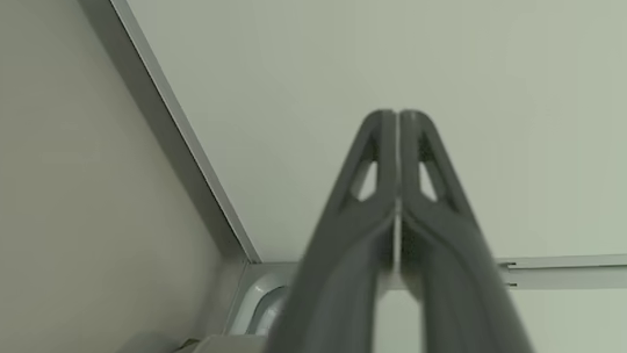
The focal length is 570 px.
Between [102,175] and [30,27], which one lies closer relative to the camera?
[30,27]

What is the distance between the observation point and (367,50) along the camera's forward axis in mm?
647

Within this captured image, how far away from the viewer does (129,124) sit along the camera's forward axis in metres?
0.803

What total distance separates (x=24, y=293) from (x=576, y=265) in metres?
0.719

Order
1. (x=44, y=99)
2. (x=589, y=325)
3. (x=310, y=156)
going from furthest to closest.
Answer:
1. (x=589, y=325)
2. (x=310, y=156)
3. (x=44, y=99)

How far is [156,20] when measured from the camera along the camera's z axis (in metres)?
0.684

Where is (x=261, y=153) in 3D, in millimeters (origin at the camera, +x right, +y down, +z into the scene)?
(-69, -33, 800)

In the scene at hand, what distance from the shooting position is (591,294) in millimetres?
865

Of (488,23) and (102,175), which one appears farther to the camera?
(102,175)

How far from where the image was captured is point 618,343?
0.935 metres

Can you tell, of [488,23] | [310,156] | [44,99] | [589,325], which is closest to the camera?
[488,23]

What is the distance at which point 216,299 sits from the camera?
99.9 cm

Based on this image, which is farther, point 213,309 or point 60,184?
point 213,309

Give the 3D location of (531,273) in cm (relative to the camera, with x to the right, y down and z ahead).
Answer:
(33.7, 15.0, 86.0)

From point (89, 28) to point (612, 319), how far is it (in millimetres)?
894

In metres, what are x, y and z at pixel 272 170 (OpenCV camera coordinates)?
(-0.055, -0.011, 0.818)

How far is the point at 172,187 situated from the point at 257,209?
13.4 centimetres

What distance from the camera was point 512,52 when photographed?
0.606 meters

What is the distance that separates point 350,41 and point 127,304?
1.492ft

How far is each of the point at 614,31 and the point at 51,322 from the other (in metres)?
0.695

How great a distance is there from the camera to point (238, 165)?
2.708 feet

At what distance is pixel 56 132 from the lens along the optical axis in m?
0.684

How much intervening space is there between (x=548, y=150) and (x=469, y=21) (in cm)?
21.3
